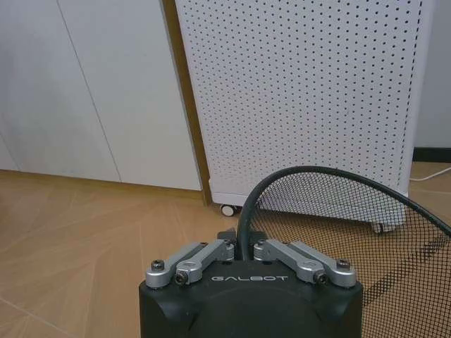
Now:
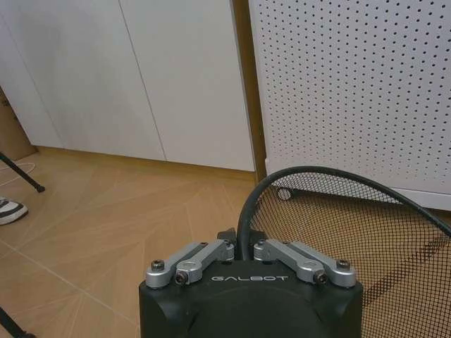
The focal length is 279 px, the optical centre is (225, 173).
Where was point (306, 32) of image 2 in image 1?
[231, 71]
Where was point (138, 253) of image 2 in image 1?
[88, 273]
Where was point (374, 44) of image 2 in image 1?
[286, 84]
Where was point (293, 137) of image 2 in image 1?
[230, 160]
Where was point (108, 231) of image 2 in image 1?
[61, 253]
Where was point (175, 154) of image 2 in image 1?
[129, 175]
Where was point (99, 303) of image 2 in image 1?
[45, 324]
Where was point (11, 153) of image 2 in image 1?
out of view
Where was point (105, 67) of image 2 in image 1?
[58, 94]
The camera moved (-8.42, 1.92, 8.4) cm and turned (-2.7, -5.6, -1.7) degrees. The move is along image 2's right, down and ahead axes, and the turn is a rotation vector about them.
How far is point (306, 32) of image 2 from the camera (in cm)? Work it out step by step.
Match in image 1: (231, 71)
Lens distortion: small
With the camera's turn undone = (231, 71) rotated by (2.7, 5.6, 1.7) degrees = (262, 56)
Disparity in x = 262 - 306 = -44 px
Pixels from centre = 262 - 225 = 37 px
Depth = (focal length * move right - pixels from centre * move ahead) / disparity = (279 * (-8.42) - 37 * 8.4) / (-44) = (-2349.18 - 310.8) / (-44) = -2659.98 / (-44) = 60.5 cm
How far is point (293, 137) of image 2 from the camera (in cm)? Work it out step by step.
Match in image 1: (230, 160)
Lens distortion: small
With the camera's turn undone = (230, 160) rotated by (2.7, 5.6, 1.7) degrees = (258, 147)
Disparity in x = 258 - 293 = -35 px
Pixels from centre = 258 - 225 = 33 px
Depth = (focal length * move right - pixels from centre * move ahead) / disparity = (279 * (-8.42) - 33 * 8.4) / (-35) = (-2349.18 - 277.2) / (-35) = -2626.38 / (-35) = 75.0 cm
